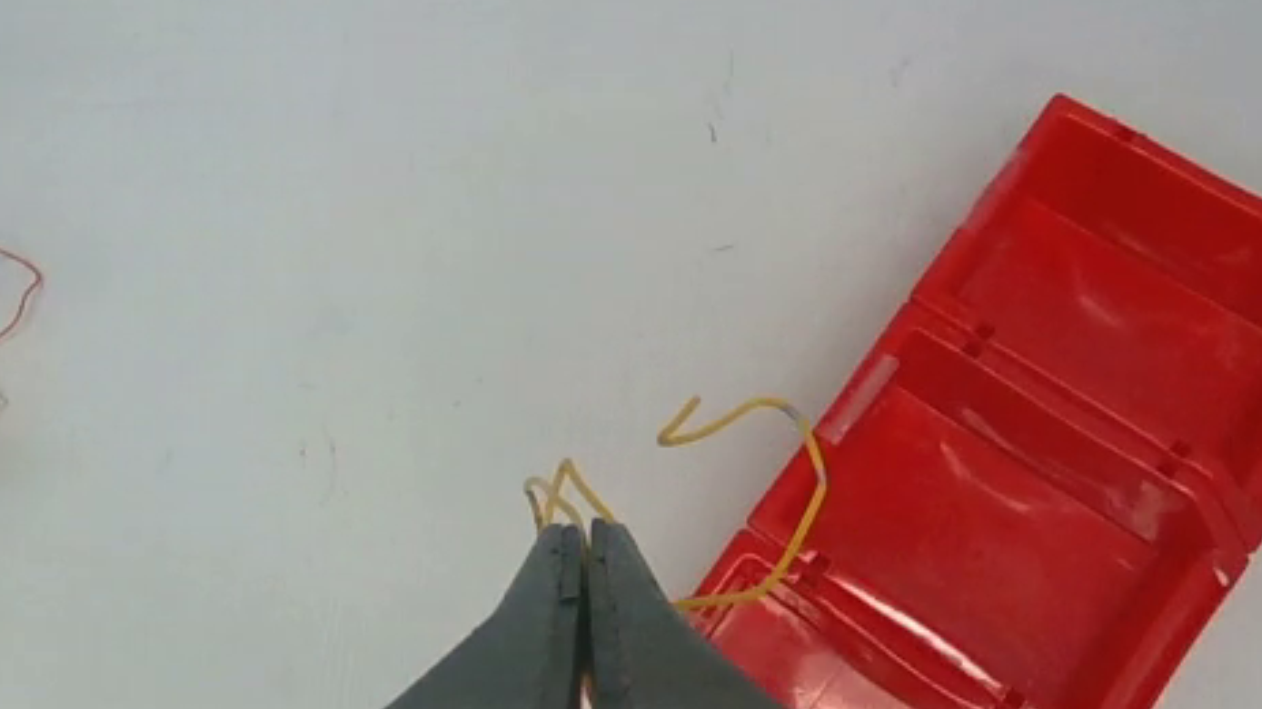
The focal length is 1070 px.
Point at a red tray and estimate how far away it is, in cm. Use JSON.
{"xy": [1067, 443], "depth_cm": 45.0}
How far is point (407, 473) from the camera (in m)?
0.550
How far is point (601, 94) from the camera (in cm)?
59.4
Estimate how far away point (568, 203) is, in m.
0.579
